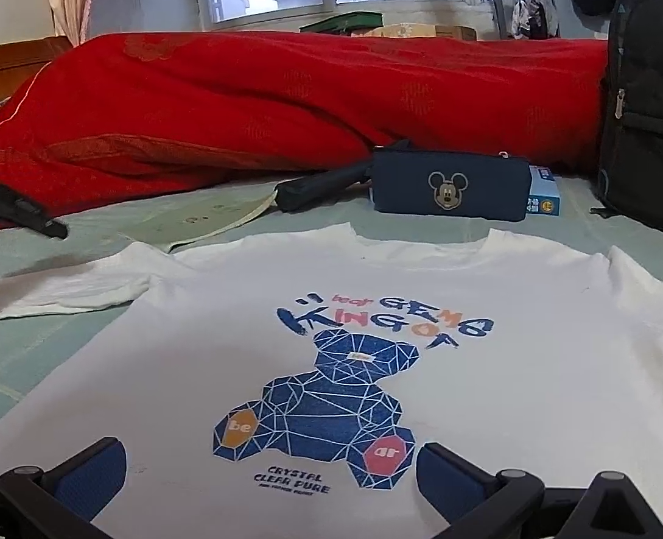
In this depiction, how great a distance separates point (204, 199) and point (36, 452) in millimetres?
569

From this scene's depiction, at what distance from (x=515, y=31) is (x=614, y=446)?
1.760 meters

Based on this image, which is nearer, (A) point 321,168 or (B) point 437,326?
(B) point 437,326

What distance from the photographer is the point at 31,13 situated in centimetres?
125.3

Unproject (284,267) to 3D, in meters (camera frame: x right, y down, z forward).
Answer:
(-0.042, -0.002, 0.406)

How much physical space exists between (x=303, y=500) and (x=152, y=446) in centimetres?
8.8

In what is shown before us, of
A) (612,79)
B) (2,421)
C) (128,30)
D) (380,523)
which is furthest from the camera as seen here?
(128,30)

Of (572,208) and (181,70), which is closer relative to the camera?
(572,208)

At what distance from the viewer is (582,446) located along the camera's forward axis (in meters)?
0.185

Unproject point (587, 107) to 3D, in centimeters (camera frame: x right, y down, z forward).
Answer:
(41.8, -27.4, 61.9)

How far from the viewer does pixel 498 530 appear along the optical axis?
0.214ft

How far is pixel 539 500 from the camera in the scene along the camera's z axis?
76 mm

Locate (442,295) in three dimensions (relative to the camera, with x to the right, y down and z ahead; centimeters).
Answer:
(8.3, 1.8, 33.5)

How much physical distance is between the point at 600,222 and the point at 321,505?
1.664 feet

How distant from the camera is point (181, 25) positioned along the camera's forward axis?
7.487 feet

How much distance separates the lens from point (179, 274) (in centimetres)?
41.0

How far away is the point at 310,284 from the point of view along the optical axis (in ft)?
1.209

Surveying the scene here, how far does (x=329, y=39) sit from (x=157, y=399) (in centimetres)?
80.6

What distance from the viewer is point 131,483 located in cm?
18.6

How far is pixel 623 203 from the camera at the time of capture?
21.31 inches

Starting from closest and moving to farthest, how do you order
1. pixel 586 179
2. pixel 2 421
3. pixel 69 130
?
1. pixel 2 421
2. pixel 586 179
3. pixel 69 130

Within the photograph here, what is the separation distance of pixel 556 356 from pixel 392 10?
2.441 meters

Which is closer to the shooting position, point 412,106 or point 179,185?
point 412,106
